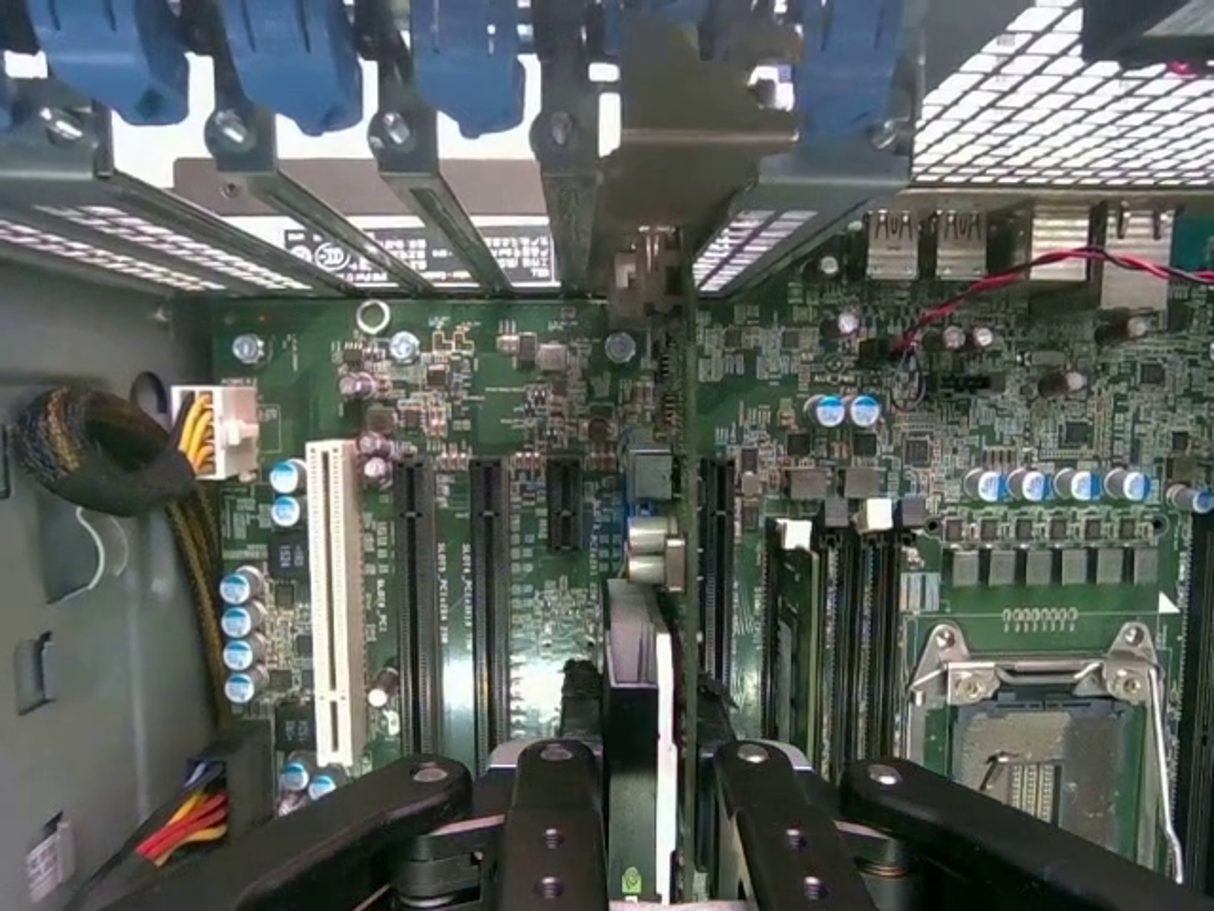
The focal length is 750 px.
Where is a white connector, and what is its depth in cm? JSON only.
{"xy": [334, 536], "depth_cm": 19.3}
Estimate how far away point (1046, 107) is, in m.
0.121
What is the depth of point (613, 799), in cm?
12.2
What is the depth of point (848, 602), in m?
0.208
